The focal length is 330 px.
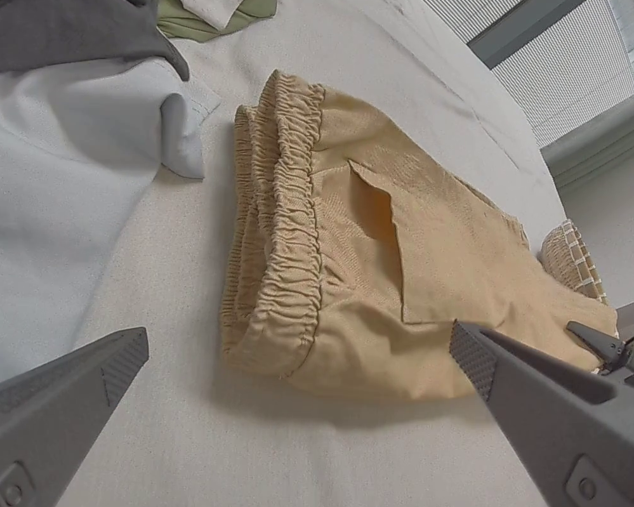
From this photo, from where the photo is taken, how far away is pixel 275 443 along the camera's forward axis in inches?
6.32

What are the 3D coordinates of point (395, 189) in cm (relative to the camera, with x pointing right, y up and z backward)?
(5.1, 3.9, -20.6)

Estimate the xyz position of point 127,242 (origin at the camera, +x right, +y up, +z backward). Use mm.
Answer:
(-87, 2, -139)

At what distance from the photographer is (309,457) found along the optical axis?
170 mm

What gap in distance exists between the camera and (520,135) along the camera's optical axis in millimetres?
899

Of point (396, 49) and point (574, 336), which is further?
point (396, 49)

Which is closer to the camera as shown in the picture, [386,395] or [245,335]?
[245,335]

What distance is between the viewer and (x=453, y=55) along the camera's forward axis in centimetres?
73.0

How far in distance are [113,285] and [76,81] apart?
0.307 feet

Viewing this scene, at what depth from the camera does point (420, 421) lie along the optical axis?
233 mm

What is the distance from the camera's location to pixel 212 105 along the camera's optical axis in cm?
18.9

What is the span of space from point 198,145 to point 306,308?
102 millimetres

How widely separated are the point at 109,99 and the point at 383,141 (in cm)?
16.6

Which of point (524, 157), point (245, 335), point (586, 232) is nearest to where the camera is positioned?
point (245, 335)

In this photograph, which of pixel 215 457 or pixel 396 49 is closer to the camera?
pixel 215 457

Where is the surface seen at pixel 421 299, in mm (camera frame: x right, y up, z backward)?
(57, -26, -180)

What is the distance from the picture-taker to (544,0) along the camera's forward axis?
0.901 meters

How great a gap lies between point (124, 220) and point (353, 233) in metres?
0.113

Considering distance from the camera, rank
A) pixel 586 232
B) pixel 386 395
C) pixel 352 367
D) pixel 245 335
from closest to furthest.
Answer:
pixel 245 335
pixel 352 367
pixel 386 395
pixel 586 232

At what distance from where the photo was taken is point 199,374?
148 mm

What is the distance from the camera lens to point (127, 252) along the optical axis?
13.9cm

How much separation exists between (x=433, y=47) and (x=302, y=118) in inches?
24.32

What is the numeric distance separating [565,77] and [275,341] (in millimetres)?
1753
